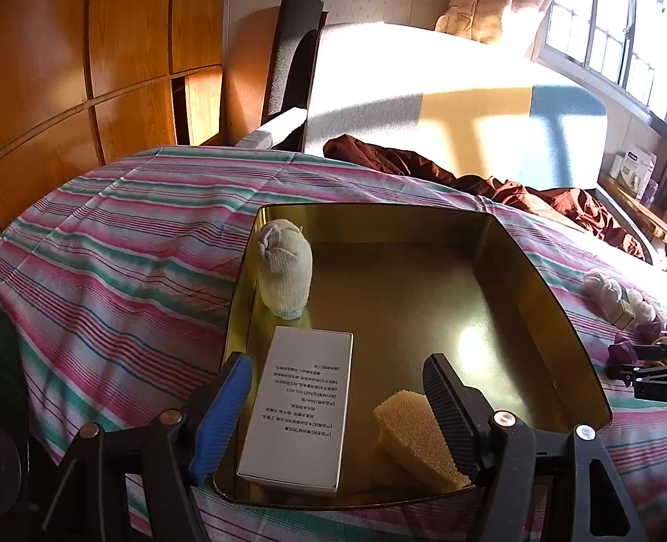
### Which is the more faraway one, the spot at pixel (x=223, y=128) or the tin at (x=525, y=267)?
the spot at pixel (x=223, y=128)

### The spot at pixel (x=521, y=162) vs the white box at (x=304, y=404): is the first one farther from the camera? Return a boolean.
true

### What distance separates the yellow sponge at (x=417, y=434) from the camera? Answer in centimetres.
13 centimetres

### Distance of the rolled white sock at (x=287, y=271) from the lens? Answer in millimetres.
229 millimetres

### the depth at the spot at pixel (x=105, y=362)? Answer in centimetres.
20 centimetres

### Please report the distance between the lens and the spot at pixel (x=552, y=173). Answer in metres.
0.84 metres

